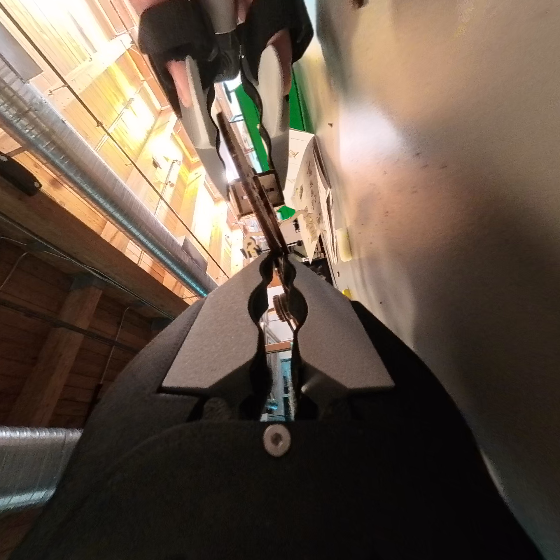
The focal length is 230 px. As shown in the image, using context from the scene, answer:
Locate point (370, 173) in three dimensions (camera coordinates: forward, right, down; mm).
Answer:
(98, 38, -44)

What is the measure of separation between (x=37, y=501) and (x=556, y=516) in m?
2.715

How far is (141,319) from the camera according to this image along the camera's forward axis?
3.485 m

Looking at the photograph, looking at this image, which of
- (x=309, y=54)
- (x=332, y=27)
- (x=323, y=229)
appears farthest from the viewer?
(x=323, y=229)

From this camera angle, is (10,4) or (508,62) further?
(10,4)

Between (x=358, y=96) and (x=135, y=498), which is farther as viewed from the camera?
(x=358, y=96)

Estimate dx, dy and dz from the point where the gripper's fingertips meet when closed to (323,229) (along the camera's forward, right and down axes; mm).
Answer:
(197, 65, -60)

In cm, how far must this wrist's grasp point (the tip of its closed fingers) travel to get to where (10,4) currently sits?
500.0

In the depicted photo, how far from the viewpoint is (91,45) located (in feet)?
12.276

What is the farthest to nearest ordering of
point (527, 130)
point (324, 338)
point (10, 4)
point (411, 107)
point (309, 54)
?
1. point (10, 4)
2. point (309, 54)
3. point (324, 338)
4. point (411, 107)
5. point (527, 130)

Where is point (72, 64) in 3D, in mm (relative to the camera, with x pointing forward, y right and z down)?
(3302, -2920, -3027)

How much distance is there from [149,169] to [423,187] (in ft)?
15.809

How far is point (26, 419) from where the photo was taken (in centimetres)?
188.0

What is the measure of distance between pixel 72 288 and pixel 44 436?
4.972 ft

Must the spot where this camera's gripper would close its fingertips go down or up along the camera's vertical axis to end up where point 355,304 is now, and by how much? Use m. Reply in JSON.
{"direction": "down", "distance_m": 0.025}

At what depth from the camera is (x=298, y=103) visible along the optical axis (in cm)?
42.5

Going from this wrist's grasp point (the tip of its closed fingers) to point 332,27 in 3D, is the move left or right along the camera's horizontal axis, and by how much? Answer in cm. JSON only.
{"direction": "right", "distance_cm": 2.4}

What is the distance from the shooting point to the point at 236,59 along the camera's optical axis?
0.195m

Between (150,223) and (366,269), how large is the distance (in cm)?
320.5

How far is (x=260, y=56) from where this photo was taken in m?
0.147

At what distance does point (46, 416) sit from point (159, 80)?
113.20 inches

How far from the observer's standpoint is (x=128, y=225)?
265.5cm

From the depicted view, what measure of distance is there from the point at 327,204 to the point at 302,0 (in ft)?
0.557

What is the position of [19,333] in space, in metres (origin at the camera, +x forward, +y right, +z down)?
(2.111, -2.342, 0.481)

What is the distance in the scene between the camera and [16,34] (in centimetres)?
252.9

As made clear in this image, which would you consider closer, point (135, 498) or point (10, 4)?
point (135, 498)

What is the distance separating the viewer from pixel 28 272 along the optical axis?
2274 millimetres
